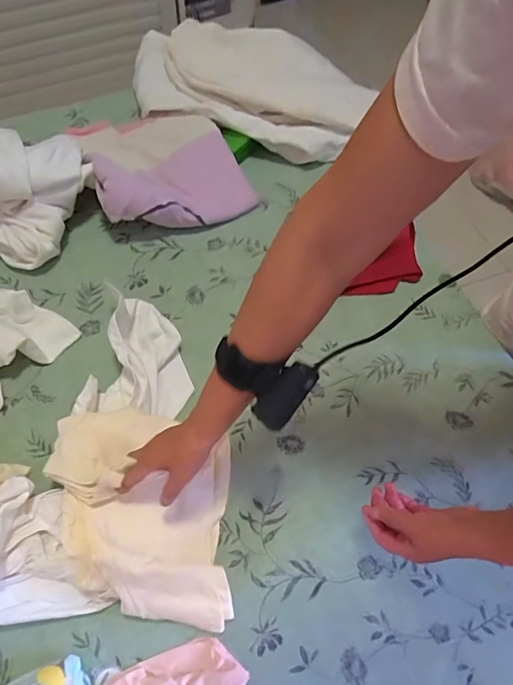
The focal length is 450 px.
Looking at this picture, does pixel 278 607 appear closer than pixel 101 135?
Yes

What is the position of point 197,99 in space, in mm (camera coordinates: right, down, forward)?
(-119, -474, 939)

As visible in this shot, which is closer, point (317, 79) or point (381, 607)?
point (381, 607)

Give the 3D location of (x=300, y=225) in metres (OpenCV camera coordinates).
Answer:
(0.034, -0.091, 0.372)

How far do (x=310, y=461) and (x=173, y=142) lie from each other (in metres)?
0.669

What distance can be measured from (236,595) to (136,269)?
55.4cm

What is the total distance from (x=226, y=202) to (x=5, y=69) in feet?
3.666

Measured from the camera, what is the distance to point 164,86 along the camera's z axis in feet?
3.175

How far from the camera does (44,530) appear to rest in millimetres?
568

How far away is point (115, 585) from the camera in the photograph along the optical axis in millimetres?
514

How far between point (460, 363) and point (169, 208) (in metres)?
0.555

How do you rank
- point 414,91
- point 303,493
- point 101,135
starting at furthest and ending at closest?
point 101,135
point 303,493
point 414,91

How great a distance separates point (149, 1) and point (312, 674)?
195.3 centimetres

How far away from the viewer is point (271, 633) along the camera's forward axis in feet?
1.773

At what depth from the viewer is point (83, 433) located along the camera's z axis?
1.905 ft

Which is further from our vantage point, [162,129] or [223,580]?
[162,129]

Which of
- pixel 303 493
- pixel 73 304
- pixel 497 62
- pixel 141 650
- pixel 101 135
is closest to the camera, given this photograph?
pixel 497 62

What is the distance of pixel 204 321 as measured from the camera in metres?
0.764

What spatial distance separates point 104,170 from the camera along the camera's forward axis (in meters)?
0.800

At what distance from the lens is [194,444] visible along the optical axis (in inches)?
18.49

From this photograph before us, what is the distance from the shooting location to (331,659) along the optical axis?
1.748ft

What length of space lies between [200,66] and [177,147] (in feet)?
0.574

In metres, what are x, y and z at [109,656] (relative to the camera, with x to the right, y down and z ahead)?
(-0.184, 0.392, 0.524)
